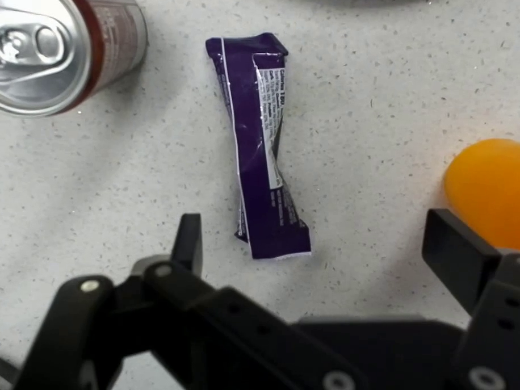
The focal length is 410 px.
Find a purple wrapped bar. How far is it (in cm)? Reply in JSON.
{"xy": [260, 145], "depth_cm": 23.9}
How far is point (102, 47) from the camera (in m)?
0.160
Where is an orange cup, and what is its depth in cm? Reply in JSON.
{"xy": [516, 191], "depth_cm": 20.7}
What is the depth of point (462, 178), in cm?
25.8
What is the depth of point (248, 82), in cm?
23.6
